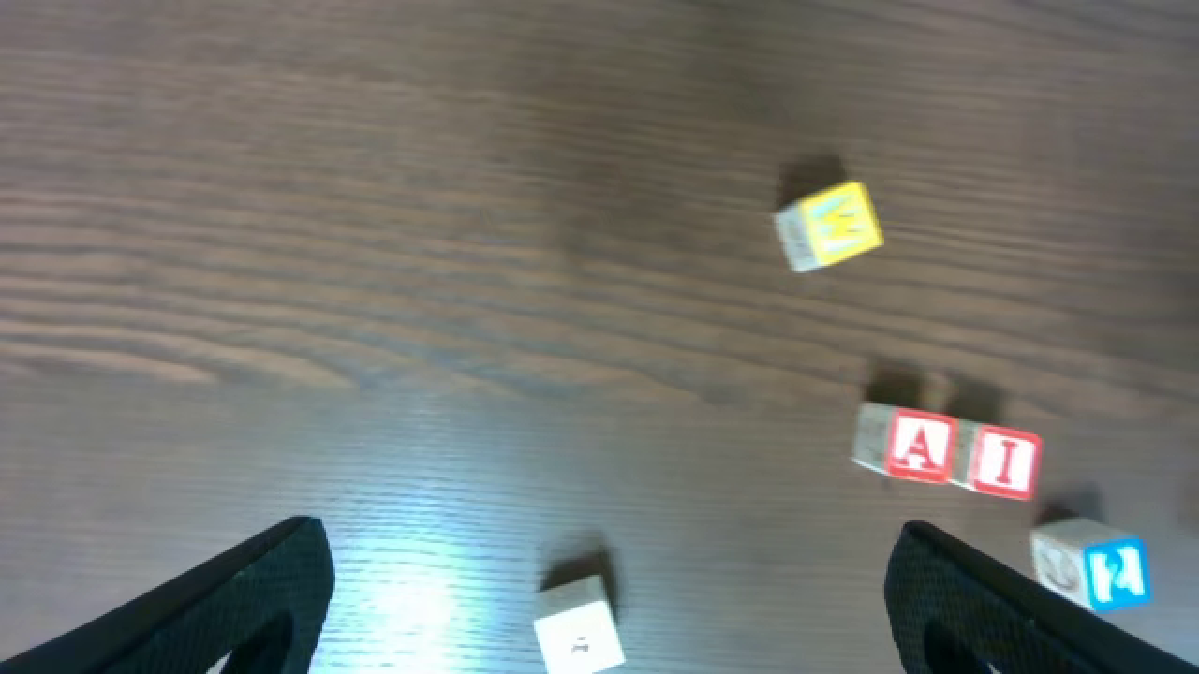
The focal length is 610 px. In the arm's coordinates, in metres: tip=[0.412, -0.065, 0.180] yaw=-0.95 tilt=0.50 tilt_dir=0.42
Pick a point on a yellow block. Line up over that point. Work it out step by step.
Yellow block: pixel (838, 212)
Going straight down, the gripper lands at: (558, 423)
Error right in the picture: about 0.119 m
Error up in the picture: about 0.094 m
Picture right, in the arm's axes = (cos(yaw), sin(yaw)) = (cos(-0.95), sin(-0.95)) = (0.582, -0.813)
Picture up, in the arm's axes = (-sin(yaw), cos(yaw)) = (0.813, 0.582)
Move = error right * picture right + error up * picture up = 0.119 * (0.582, -0.813) + 0.094 * (0.813, 0.582) = (0.146, -0.042) m
Goal = tip + move = (0.412, -0.065) + (0.146, -0.042) = (0.558, -0.107) m
Length of the move = sqrt(0.146^2 + (-0.042)^2) = 0.152 m
Lined up before moving (within 0.02 m)? 0.152 >= 0.02, so no
